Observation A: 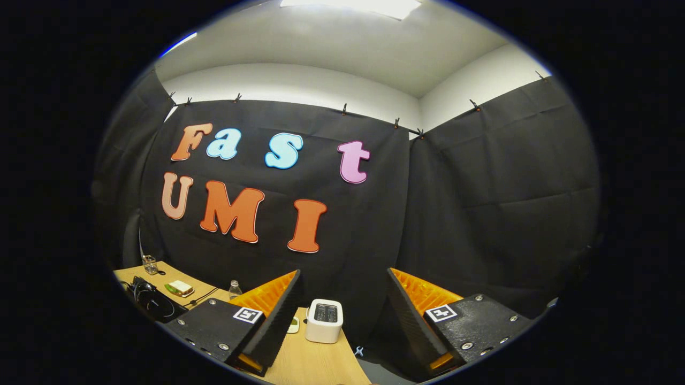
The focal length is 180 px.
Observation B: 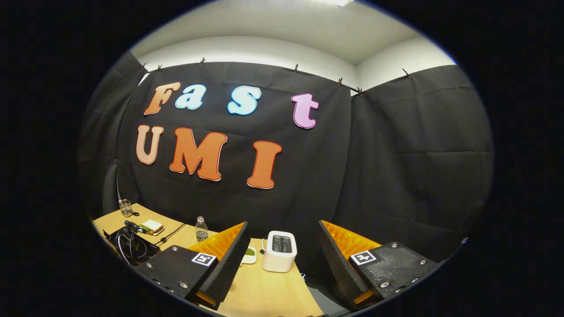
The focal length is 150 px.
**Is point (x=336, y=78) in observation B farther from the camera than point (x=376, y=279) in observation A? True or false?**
true

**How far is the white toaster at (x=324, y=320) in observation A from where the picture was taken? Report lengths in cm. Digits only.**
47.5

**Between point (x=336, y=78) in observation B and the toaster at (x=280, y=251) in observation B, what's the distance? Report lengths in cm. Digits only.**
180.2

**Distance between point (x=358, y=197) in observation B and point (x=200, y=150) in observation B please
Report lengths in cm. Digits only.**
94.4

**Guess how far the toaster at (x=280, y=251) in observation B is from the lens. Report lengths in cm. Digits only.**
45.8

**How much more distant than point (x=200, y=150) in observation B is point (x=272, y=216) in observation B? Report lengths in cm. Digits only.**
10.8

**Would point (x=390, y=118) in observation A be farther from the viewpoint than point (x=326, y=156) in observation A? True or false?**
true

